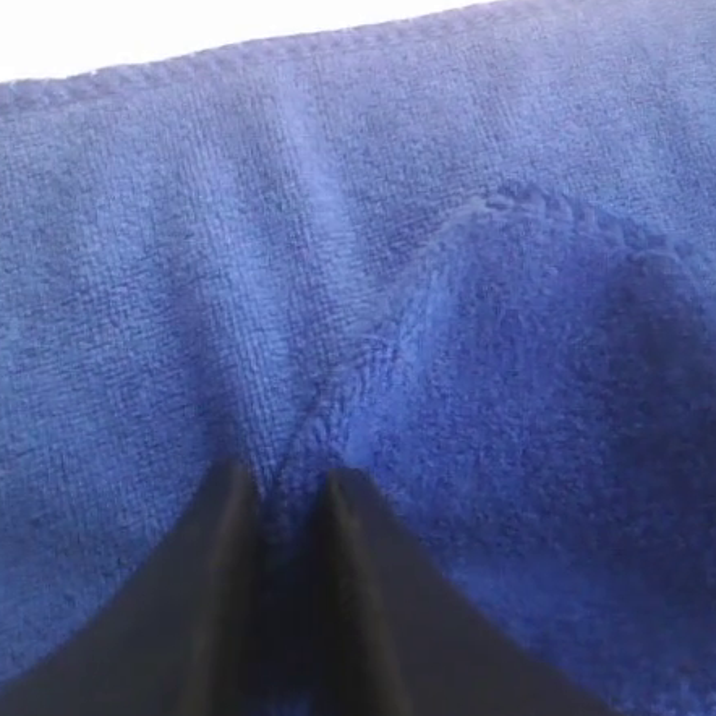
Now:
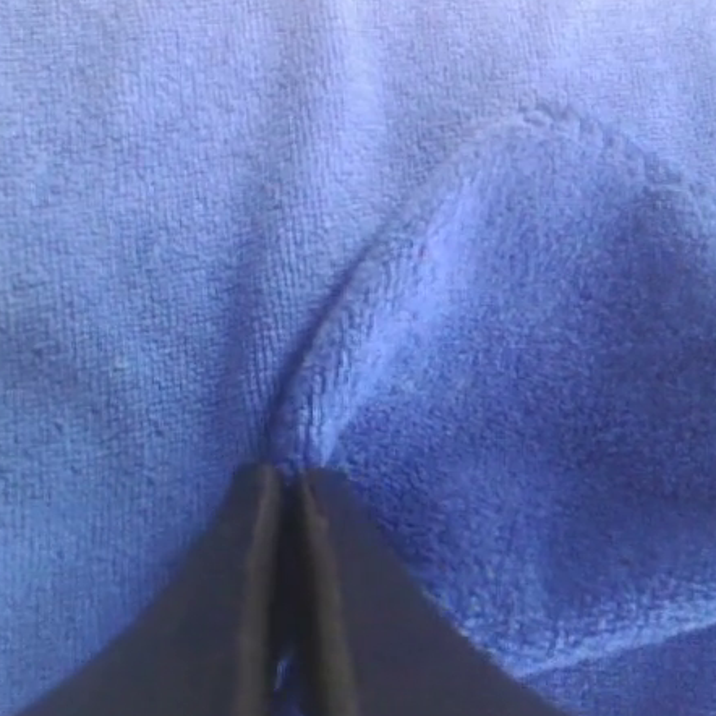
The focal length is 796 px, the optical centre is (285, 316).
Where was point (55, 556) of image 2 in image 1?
out of view
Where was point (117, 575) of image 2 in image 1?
out of view
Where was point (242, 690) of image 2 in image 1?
on the gripper
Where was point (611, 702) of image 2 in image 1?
out of view
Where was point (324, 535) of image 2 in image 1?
on the gripper
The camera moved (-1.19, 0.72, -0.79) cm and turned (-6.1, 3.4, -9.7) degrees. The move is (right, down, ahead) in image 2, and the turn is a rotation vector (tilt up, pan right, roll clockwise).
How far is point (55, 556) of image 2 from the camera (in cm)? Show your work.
Same point in image 1: out of view, so can't triangulate
Estimated depth ≈ 11.8 cm
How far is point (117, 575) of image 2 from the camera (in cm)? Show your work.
Same point in image 1: out of view, so can't triangulate
Estimated depth ≈ 11.9 cm
